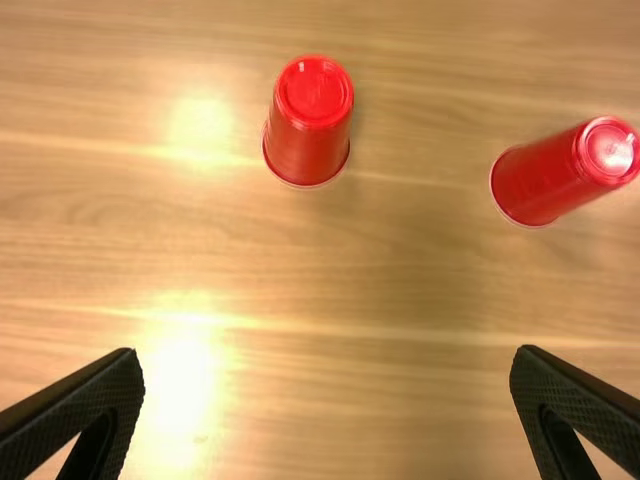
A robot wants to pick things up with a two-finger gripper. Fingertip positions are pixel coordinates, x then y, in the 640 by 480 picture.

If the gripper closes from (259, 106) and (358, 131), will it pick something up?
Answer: Yes

